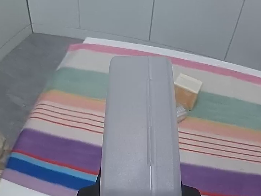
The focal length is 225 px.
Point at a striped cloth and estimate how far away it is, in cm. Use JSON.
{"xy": [229, 158], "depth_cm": 38.3}
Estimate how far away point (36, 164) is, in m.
0.35
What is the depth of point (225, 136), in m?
0.41
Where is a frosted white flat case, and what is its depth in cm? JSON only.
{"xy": [140, 139], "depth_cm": 8.1}
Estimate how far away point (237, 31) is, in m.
1.07
